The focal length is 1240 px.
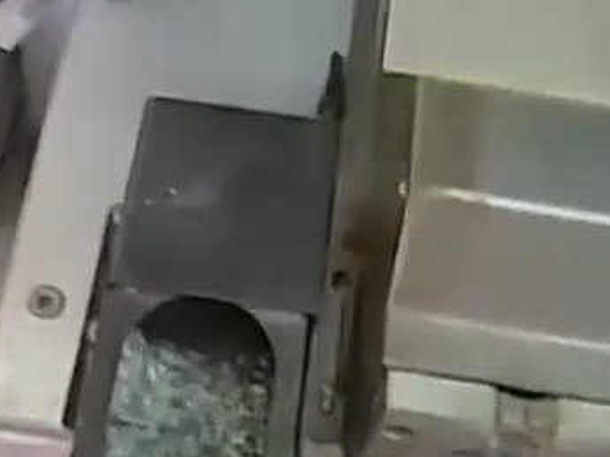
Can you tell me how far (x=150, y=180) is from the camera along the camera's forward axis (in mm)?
327

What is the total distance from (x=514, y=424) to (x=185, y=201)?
9.9cm

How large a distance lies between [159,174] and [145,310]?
3.7 centimetres

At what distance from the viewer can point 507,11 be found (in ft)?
1.208

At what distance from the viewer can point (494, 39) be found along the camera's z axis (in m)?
0.371

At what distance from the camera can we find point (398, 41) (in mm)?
383

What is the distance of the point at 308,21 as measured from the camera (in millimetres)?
456

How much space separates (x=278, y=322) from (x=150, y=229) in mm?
41

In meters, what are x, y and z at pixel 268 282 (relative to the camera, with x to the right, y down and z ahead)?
(-0.009, 0.013, 0.316)

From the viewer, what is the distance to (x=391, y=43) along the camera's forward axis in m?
0.384

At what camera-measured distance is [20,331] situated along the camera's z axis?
37.0cm

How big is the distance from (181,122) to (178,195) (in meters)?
0.025

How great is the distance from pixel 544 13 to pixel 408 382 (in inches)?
4.77

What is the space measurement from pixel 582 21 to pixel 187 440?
16.3 centimetres

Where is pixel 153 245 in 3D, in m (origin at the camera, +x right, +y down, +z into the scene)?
(-0.038, 0.004, 0.313)

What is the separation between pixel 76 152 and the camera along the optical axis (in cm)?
40.9

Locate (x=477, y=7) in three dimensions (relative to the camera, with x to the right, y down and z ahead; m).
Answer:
(0.051, -0.066, 0.372)

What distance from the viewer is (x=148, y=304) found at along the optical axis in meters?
0.316
